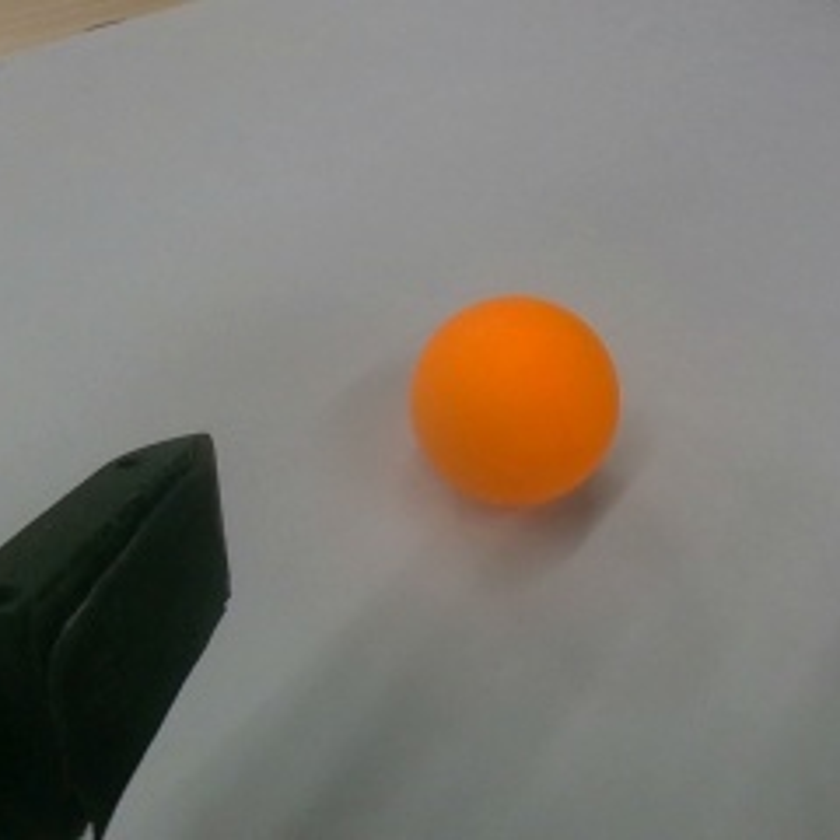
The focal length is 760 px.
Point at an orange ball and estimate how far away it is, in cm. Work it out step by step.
Position in the image: (516, 400)
Endpoints: (516, 295), (516, 509)
Apparent span = 509 − 295 = 214 px
True span ≈ 3.9 cm
Distance = focal length × true span / apparent span = 760 × 3.9 / 214 = 13.9 cm
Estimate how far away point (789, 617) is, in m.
0.147
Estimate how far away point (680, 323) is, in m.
0.196
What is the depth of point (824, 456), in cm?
17.3
